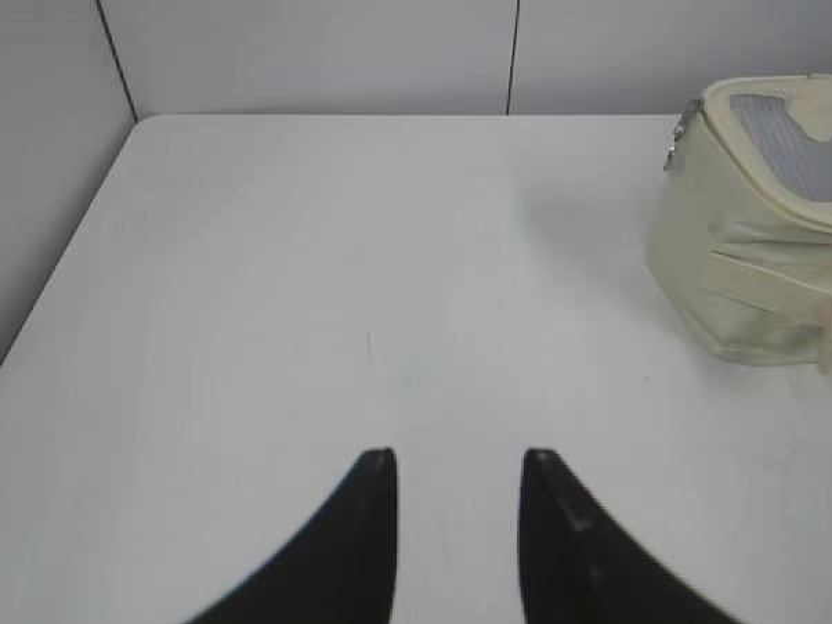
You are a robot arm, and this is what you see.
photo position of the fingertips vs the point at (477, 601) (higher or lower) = Higher.
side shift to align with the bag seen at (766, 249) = Right 14.9 centimeters.
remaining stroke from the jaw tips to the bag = 21.4 centimeters.
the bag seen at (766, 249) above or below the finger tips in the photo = Above.
